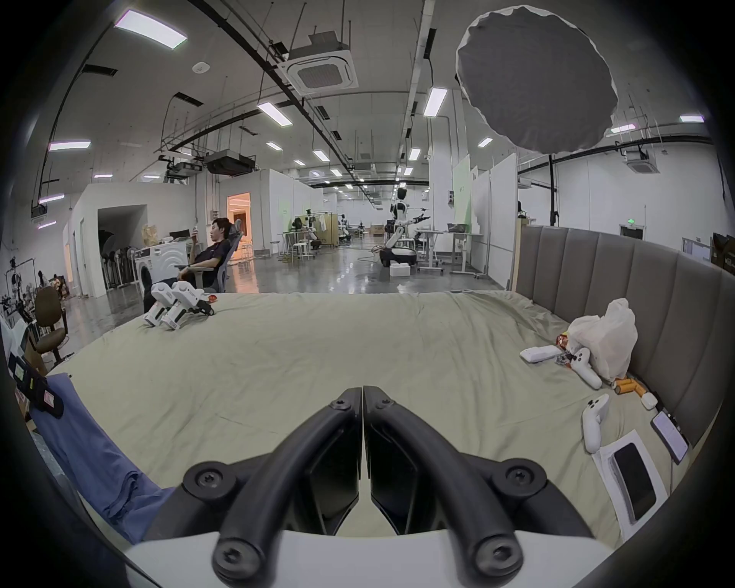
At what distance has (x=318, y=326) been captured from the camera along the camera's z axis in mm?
694

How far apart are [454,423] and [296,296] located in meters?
0.887

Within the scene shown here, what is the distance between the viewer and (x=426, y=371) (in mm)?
459

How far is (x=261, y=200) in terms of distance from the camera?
609.6 centimetres

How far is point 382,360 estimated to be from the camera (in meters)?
0.509

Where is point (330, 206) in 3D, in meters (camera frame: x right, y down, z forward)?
(-1.288, -3.021, 6.968)

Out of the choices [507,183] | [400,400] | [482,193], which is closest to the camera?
[400,400]

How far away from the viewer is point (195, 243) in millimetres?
1621

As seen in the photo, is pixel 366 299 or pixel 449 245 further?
pixel 449 245

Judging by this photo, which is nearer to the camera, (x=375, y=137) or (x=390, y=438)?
(x=390, y=438)

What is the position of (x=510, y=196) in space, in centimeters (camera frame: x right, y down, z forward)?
(176.3, -122.2, 214.9)

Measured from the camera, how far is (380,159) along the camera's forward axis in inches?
267.51

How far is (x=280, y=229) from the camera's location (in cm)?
654.6

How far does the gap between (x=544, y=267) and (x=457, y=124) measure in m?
6.334

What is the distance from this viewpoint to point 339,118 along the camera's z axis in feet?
17.771

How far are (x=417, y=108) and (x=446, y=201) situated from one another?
3.097 metres

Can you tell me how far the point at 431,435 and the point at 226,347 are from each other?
0.668m

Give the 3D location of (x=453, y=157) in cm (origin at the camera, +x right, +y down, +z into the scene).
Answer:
(234.4, -378.9, 493.3)

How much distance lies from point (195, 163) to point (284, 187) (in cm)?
342.3

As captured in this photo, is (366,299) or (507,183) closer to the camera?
(366,299)

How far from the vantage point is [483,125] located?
188.07 inches

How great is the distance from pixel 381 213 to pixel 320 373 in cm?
691.5

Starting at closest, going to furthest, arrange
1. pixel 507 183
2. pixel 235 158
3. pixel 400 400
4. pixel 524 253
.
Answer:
pixel 400 400
pixel 524 253
pixel 507 183
pixel 235 158
